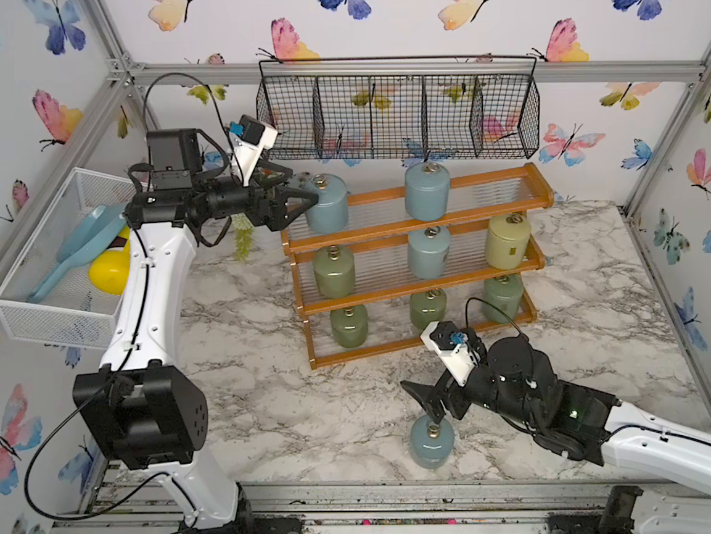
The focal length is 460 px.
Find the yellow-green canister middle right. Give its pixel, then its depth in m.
(507, 241), 0.871 m
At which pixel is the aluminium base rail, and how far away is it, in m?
(442, 529), 0.777 m
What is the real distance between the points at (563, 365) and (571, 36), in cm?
66.3
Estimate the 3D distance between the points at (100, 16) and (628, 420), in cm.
106.8
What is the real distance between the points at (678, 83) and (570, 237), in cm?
40.4
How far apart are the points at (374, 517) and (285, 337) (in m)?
0.395
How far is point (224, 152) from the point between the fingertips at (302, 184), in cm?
13.7
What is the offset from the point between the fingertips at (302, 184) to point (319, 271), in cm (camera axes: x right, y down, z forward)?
1.3, 14.4, 9.3
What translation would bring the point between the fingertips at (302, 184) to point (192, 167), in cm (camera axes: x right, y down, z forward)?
-12.6, -0.4, -12.0
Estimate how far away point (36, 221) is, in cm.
66.7
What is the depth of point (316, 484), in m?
0.834
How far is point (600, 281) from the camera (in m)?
1.090
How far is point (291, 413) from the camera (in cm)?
89.6
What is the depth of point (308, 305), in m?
0.858
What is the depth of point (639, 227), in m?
1.255
